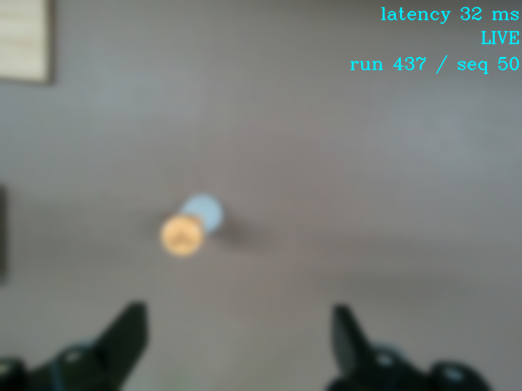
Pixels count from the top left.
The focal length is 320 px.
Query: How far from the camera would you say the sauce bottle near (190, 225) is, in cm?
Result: 41cm
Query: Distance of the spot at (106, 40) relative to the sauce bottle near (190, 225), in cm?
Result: 37cm
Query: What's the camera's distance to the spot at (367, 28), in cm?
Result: 52cm
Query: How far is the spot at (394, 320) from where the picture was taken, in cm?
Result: 60cm
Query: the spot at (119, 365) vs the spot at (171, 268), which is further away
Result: the spot at (171, 268)
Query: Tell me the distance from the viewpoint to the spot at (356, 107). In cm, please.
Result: 54cm
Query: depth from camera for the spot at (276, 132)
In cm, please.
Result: 55cm
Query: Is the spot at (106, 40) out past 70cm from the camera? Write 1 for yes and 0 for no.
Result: 0
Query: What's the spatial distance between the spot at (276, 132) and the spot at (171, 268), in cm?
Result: 32cm
